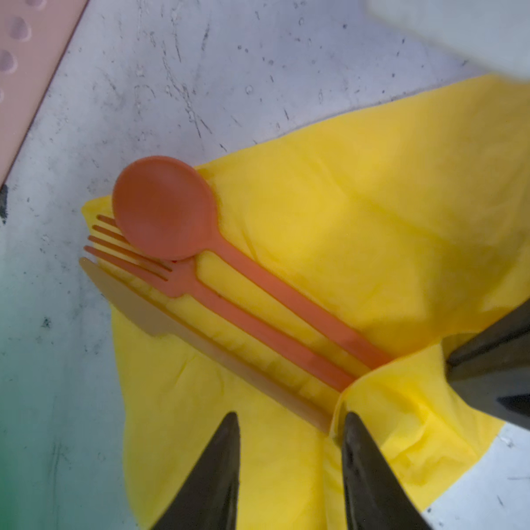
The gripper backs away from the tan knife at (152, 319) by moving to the right.
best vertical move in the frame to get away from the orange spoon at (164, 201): down
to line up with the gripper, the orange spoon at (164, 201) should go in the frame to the right.
